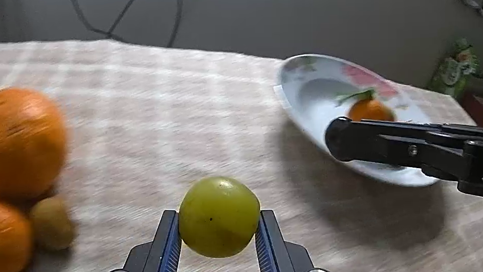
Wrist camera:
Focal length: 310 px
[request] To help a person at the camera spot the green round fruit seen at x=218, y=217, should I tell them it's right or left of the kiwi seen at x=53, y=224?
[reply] Right.
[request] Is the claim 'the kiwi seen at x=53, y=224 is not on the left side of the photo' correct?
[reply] No.
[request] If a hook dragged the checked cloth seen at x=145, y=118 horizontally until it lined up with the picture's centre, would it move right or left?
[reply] Right.
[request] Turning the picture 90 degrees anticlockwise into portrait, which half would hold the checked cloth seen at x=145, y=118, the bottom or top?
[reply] Bottom.
